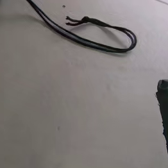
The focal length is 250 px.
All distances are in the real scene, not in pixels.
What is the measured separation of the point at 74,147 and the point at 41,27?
12.5 centimetres

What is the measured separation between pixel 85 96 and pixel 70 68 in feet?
0.099

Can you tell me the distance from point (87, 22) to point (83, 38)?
0.094ft

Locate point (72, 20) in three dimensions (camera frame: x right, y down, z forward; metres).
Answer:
(-0.011, -0.063, 0.253)

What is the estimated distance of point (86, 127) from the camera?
0.576 ft

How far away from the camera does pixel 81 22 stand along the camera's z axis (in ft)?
0.833

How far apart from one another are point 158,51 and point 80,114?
12.0 centimetres

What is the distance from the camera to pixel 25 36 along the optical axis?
0.225m

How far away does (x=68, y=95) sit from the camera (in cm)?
19.2

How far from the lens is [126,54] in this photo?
0.798 feet

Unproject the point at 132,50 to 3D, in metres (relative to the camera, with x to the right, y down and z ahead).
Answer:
(0.045, -0.032, 0.250)

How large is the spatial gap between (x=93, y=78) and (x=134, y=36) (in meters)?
0.081

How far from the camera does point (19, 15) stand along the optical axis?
0.242 metres

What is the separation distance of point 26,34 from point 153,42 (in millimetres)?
127

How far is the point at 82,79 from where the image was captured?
20.8 centimetres

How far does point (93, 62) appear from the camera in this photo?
0.225 meters

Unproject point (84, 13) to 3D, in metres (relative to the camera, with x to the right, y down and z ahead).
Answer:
(0.001, -0.075, 0.269)

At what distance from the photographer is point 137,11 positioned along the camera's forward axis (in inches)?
11.85
